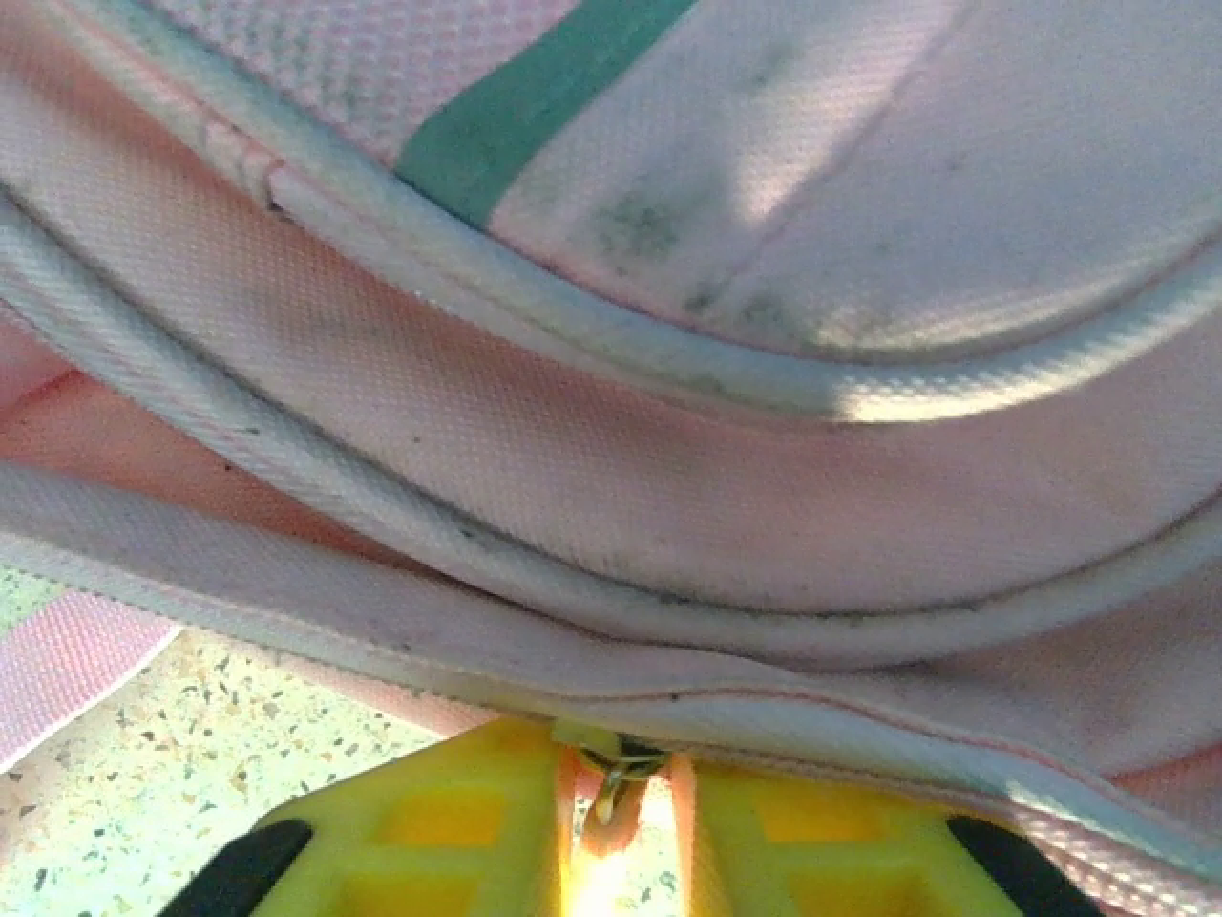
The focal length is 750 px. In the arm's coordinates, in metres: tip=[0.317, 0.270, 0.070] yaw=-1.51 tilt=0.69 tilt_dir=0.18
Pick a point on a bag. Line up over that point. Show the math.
Bag: at (722, 373)
Going straight down, the gripper lands at: (624, 743)
Error right in the image ~ 0.012 m
Error up in the image ~ 0.035 m
Image right, in the arm's axes = (cos(yaw), sin(yaw)) = (cos(-1.51), sin(-1.51)) = (0.061, -0.998)
Image up, in the arm's axes = (-sin(yaw), cos(yaw)) = (0.998, 0.061)
Move = error right * image right + error up * image up = 0.012 * (0.061, -0.998) + 0.035 * (0.998, 0.061) = (0.036, -0.010) m
Target = tip + move = (0.317, 0.270) + (0.036, -0.010) = (0.353, 0.260) m
Distance to move = sqrt(0.036**2 + (-0.010)**2) = 0.037 m
Lined up to begin with (within 0.02 m)? 0.037 >= 0.02, so no
